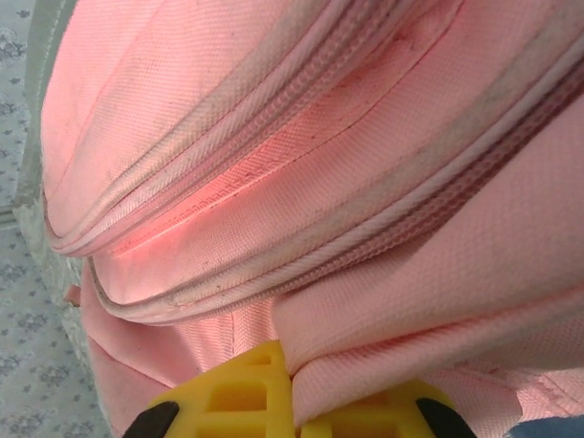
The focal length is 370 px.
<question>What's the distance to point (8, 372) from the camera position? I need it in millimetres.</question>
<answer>676 millimetres</answer>
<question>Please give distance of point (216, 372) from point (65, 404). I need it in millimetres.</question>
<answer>813 millimetres</answer>
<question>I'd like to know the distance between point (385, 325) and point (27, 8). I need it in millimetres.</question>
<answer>624 millimetres</answer>
